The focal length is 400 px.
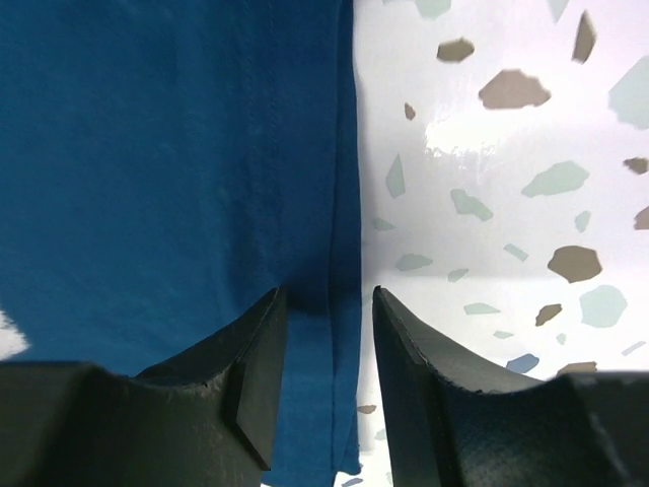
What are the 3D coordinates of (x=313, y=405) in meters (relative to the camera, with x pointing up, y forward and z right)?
(-0.072, 0.185, -0.009)

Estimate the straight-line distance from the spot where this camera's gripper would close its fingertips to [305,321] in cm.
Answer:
1.9

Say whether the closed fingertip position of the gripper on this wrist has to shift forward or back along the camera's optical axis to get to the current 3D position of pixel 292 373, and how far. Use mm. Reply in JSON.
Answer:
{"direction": "forward", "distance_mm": 26}

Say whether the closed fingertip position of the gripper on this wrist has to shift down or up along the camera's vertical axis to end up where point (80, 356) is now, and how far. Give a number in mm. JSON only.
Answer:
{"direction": "down", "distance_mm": 37}

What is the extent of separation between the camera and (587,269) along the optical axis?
0.154m

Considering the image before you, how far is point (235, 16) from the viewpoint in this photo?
113mm

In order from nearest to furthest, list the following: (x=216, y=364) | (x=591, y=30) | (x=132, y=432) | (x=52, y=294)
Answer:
(x=132, y=432)
(x=216, y=364)
(x=591, y=30)
(x=52, y=294)

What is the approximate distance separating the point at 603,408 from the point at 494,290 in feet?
0.455

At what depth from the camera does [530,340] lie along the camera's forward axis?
0.577ft

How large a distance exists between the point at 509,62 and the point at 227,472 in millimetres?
128

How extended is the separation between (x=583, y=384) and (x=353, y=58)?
4.40 inches

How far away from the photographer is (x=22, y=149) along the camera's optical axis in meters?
0.142

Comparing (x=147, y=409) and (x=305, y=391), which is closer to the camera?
(x=147, y=409)

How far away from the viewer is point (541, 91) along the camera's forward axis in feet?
0.397

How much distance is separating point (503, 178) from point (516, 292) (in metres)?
0.052

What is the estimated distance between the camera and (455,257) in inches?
6.12

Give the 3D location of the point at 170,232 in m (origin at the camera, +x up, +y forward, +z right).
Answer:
(0.007, 0.156, -0.064)

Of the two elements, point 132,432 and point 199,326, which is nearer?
point 132,432

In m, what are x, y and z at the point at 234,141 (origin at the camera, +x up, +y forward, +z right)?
(0.035, 0.130, -0.032)

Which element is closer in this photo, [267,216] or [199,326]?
[267,216]

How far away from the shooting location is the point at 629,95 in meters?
0.120

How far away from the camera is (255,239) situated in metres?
0.149

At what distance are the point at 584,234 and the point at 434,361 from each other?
0.102 m

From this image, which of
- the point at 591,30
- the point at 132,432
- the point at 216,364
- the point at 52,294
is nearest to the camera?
the point at 132,432

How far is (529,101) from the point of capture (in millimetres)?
123

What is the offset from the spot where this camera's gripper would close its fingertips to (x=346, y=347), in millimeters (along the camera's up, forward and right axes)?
(-24, 23, 7)

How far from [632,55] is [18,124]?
0.646 feet
